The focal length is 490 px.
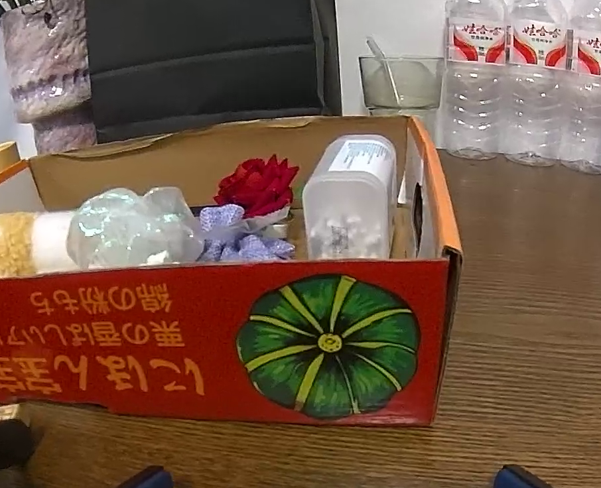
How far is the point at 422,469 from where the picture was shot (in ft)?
0.495

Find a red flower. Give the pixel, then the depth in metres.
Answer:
(258, 189), 0.303 metres

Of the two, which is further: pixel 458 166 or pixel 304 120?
pixel 458 166

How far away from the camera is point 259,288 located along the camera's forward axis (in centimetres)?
14.6

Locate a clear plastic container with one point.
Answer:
(351,195)

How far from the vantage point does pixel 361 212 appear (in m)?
0.239

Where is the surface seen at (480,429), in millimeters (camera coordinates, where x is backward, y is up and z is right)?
(-164, -67, 67)

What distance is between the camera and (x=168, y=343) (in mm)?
162

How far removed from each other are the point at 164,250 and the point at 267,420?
83 mm

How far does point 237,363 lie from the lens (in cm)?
16.2

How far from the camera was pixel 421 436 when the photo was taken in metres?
0.165

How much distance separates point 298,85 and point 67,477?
378 mm

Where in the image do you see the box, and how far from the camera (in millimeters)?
(148, 341), 163 millimeters

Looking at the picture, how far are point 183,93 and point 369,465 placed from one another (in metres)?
0.420

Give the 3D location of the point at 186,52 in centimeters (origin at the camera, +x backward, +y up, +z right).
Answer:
(-45.9, 19.4, -11.3)

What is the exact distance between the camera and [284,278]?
143 mm

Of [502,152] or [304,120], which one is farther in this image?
[502,152]

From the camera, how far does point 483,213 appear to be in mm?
358

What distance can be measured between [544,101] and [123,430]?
472mm

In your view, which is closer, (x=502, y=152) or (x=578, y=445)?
(x=578, y=445)
